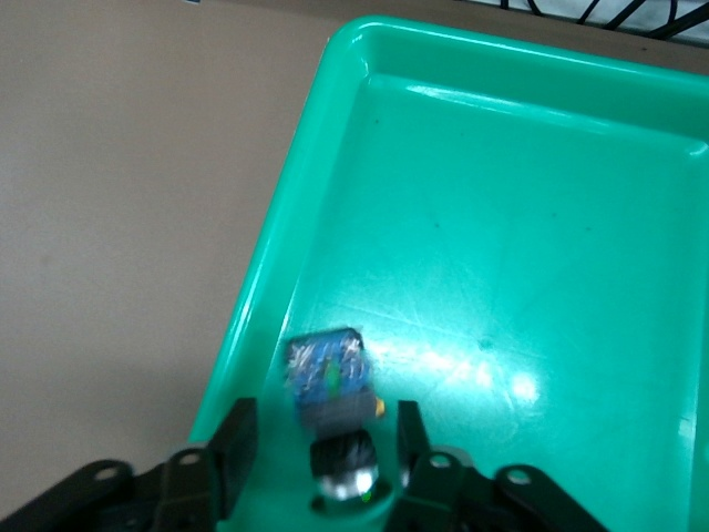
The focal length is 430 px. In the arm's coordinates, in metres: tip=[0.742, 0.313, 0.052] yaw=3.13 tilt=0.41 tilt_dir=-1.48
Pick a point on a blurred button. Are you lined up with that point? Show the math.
Blurred button: pixel (325, 372)
Going straight down, the gripper lands at: (333, 421)
Error right in the picture: about -0.003 m
Error up in the picture: about 0.020 m
Picture right, in the arm's axes = (cos(yaw), sin(yaw)) = (cos(3.13), sin(3.13)) = (-1.000, 0.012)
Picture up, in the arm's axes = (-sin(yaw), cos(yaw)) = (-0.012, -1.000)
Move = error right * picture right + error up * picture up = -0.003 * (-1.000, 0.012) + 0.020 * (-0.012, -1.000) = (0.003, -0.020) m
Target = tip + move = (0.742, 0.313) + (0.003, -0.020) = (0.745, 0.293) m
Distance to move = sqrt(0.003^2 + (-0.020)^2) = 0.02022 m
Lined up (within 0.02 m)? 0.02022 >= 0.02, so no
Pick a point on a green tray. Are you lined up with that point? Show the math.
Green tray: pixel (267, 278)
Going straight down, the gripper lands at: (333, 421)
Error right in the picture: about -0.035 m
Error up in the picture: about 0.068 m
Picture right, in the arm's axes = (cos(yaw), sin(yaw)) = (cos(3.13), sin(3.13)) = (-1.000, 0.012)
Picture up, in the arm's axes = (-sin(yaw), cos(yaw)) = (-0.012, -1.000)
Move = error right * picture right + error up * picture up = -0.035 * (-1.000, 0.012) + 0.068 * (-0.012, -1.000) = (0.034, -0.068) m
Target = tip + move = (0.742, 0.313) + (0.034, -0.068) = (0.776, 0.245) m
Distance to move = sqrt(0.034^2 + (-0.068)^2) = 0.076 m
Lined up (within 0.02 m)? 0.076 >= 0.02, so no
